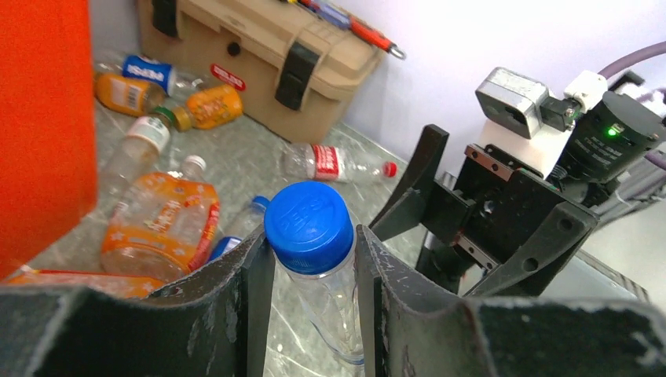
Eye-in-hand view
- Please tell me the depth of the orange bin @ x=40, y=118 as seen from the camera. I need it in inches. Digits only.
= 11.5
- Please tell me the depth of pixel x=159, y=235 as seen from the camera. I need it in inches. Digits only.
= 15.4
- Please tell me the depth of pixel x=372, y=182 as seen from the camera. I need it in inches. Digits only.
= 27.5
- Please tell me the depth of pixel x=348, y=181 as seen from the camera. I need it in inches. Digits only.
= 25.9
